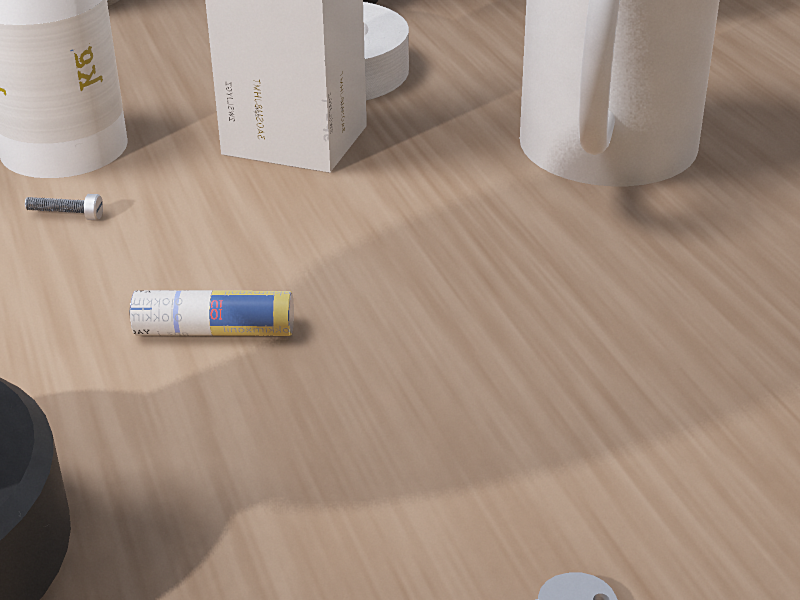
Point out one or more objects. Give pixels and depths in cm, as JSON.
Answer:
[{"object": "bolt", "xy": [68, 205], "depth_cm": 46.5}]

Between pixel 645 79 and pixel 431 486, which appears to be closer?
pixel 431 486

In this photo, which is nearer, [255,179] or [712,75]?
[255,179]

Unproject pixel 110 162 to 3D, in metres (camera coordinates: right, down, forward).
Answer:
(-0.113, -0.054, 0.503)

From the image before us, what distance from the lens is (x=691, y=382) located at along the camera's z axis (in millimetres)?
389

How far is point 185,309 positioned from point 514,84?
21.5 cm

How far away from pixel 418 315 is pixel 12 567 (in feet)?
0.531

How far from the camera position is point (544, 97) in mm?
479

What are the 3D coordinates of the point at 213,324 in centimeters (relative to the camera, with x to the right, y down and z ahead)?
(-5.8, 0.8, 40.2)

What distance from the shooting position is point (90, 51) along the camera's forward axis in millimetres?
474

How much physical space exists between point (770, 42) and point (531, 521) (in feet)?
1.086

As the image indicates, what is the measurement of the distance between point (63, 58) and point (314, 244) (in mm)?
116

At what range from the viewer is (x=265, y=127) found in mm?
492

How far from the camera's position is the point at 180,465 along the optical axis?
0.361 m

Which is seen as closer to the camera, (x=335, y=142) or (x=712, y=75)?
(x=335, y=142)

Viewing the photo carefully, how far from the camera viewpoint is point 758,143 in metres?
0.510

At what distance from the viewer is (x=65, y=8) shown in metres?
0.459

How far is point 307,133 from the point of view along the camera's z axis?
487 millimetres
